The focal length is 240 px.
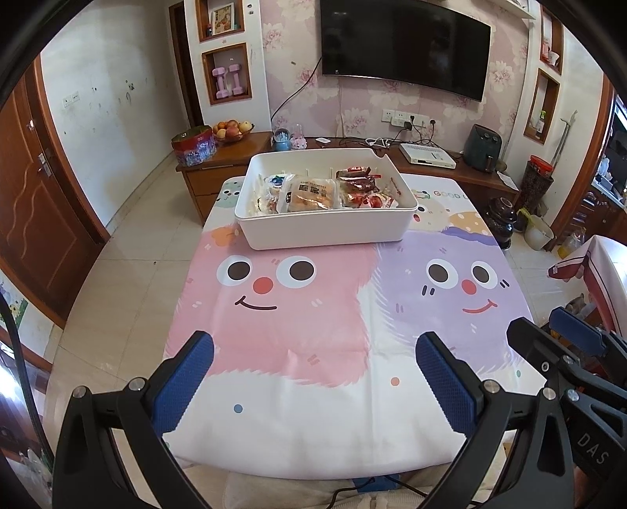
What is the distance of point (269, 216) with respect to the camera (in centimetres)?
37.2

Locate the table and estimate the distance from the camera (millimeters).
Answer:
(353,423), 256 millimeters

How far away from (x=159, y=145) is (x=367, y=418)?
298.5 cm

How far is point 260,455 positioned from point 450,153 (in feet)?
6.299

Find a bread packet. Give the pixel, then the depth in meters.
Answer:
[312,194], 0.440 meters

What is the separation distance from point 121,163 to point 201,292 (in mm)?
2219

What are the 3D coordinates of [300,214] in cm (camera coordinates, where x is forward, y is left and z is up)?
(37.2, 1.7, 8.0)

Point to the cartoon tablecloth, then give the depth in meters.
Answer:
(298, 333), 0.341 meters

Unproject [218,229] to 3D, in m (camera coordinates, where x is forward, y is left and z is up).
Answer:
(0.492, 0.201, 0.079)

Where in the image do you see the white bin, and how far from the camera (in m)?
(325, 231), 0.407 m

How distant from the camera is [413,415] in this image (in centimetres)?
25.3

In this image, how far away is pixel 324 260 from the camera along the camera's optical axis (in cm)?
42.3

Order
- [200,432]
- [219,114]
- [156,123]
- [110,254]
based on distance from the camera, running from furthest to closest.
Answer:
[156,123] > [110,254] > [219,114] > [200,432]

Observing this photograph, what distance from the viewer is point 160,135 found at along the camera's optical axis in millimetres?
2038

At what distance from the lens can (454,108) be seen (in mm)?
1183

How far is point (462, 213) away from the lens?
503mm

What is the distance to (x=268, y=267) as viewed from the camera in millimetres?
420

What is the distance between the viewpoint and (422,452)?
21.7cm

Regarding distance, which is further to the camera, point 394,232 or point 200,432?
point 394,232

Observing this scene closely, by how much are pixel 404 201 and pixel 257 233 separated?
10.95 inches

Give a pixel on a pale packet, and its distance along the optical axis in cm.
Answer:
(270,188), 51.6 cm
